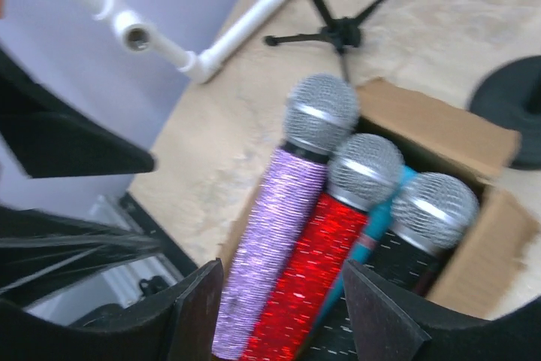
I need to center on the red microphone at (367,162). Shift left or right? Right
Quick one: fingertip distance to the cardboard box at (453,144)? 5.5 inches
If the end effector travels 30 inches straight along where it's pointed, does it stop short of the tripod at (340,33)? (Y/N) N
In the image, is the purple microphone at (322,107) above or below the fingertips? Above
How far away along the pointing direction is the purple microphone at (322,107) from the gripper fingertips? 4.3 inches
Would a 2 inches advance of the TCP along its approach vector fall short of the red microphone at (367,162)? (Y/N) Y
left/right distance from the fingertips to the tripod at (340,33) 2.6 inches to the right
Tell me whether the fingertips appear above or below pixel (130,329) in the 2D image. Above
